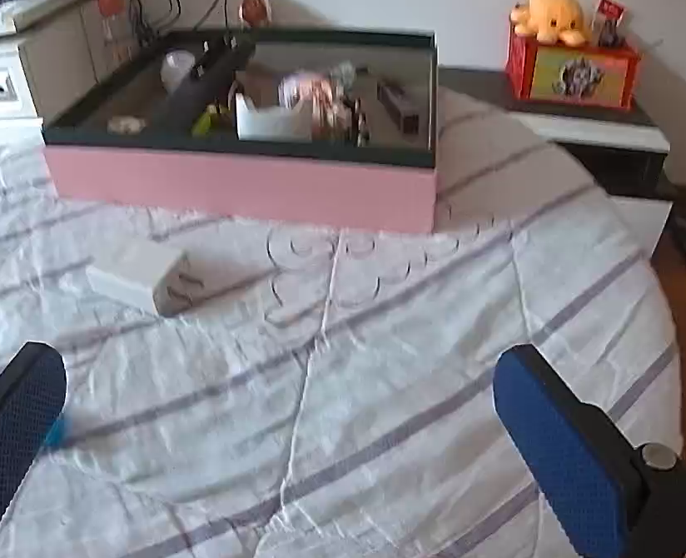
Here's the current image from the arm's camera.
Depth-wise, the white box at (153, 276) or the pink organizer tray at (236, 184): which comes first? The white box is in front.
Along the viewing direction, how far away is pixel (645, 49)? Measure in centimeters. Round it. It's about 120 centimeters away.
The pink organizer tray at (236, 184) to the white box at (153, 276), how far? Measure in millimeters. About 85 millimeters, straight-line.
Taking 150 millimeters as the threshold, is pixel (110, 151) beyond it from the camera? Yes.
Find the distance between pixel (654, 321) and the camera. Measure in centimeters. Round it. 26 centimeters.
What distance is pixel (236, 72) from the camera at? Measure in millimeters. About 380 millimeters.
